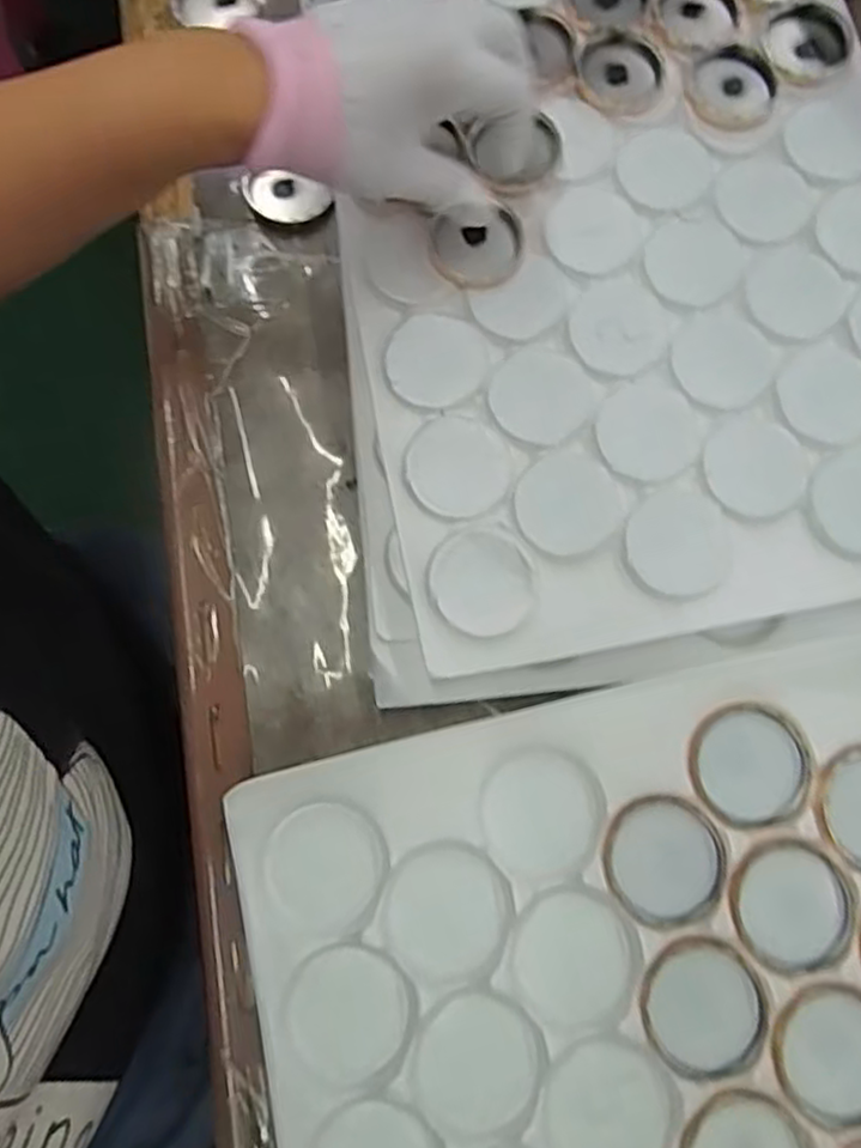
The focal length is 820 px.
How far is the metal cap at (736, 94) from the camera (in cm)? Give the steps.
Edge pixels: (685, 88), (776, 88)
Actual size: about 5.0 cm
Size in pixels = 776 - 685 = 91 px
Distance from the camera = focal length * actual size / size in pixels = 820 * 5.0 / 91 = 45.1 cm
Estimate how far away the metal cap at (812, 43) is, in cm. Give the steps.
Edge pixels: (762, 41), (851, 41)
Actual size: about 4.9 cm
Size in pixels = 851 - 762 = 89 px
Distance from the camera = focal length * actual size / size in pixels = 820 * 4.9 / 89 = 45.1 cm
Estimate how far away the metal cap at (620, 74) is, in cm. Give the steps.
Edge pixels: (577, 72), (664, 72)
Actual size: about 4.8 cm
Size in pixels = 664 - 577 = 87 px
Distance from the camera = focal length * actual size / size in pixels = 820 * 4.8 / 87 = 45.2 cm
